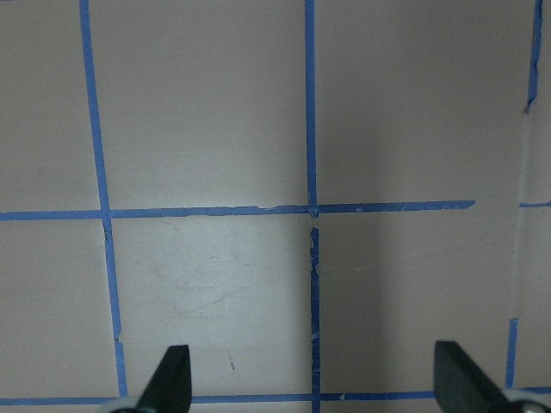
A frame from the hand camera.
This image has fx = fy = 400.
depth of the surface at (485,189)
(Unit: inches) No need to be exact.
approximately 18 in

Give me the range from the camera to the surface at (204,325). (Unit: inches) No need to be exact.
approximately 19 in

distance camera the surface at (441,137)
(Unit: inches) No need to be exact.
approximately 18 in

Let me check the distance from the surface at (6,167) to the surface at (441,137). (Unit: inches) No need to be exact.
approximately 19 in

For this image, determine the depth of the surface at (44,192). (Unit: inches) No need to be exact.
approximately 18 in

Tell me the distance between the camera and the surface at (6,167). (Unit: inches) No need to be exact.
approximately 18 in

Tell me the distance from the viewpoint to the surface at (412,329). (Unit: inches) No need to be exact.
approximately 19 in

what is distance of the surface at (413,290) to the camera
(Unit: inches) No need to be exact.
approximately 19 in

